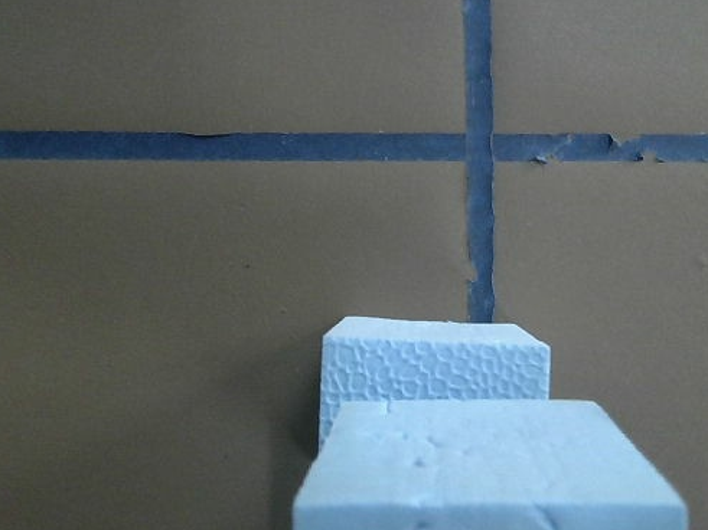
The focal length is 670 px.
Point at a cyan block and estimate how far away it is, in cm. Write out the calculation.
Position in the image: (375, 357)
Endpoints: (321, 383), (536, 339)
Apparent size = √((536 - 321)² + (383 - 339)²) = 219 px
True size ≈ 5.9 cm
Distance = focal length × true size / apparent size = 670 × 5.9 / 219 = 18.1 cm
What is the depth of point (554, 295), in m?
0.234
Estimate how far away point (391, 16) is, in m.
0.234
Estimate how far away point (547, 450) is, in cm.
12.5
